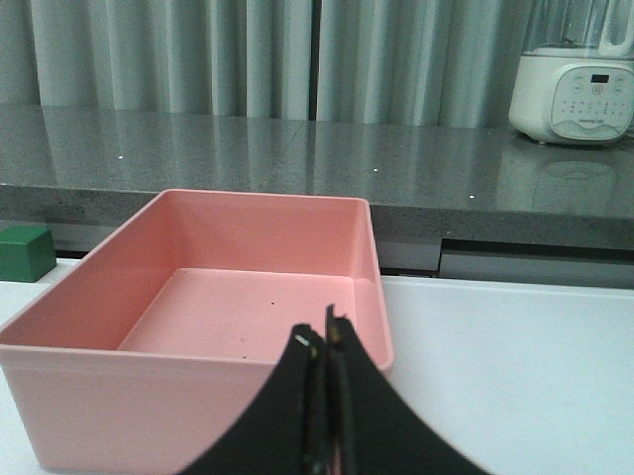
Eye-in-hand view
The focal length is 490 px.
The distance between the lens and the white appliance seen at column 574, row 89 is 88.1 cm.
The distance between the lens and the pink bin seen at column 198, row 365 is 28.1 cm.
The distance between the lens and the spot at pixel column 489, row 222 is 57.9 cm.
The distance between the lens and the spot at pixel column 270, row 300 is 53.7 cm.
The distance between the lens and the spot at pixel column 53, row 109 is 107.1 cm.
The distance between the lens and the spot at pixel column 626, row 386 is 43.2 cm.
